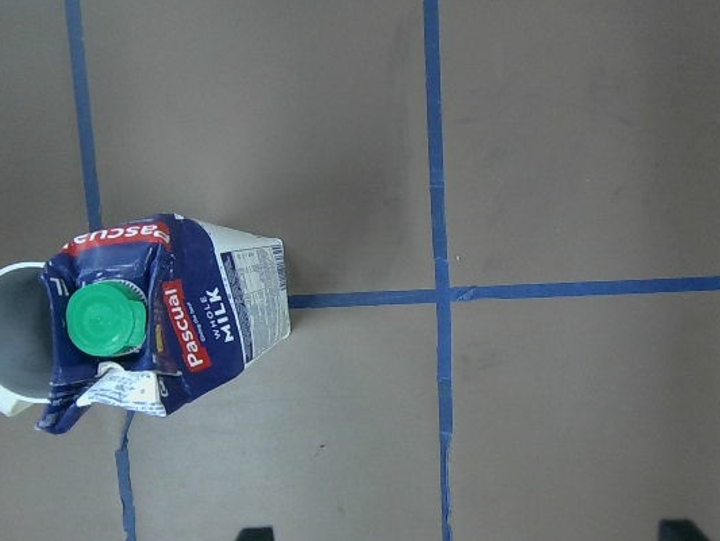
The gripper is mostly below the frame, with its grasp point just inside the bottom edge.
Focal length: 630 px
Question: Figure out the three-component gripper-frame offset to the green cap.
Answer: left: 14.0 centimetres / up: 4.5 centimetres / forward: 10.5 centimetres

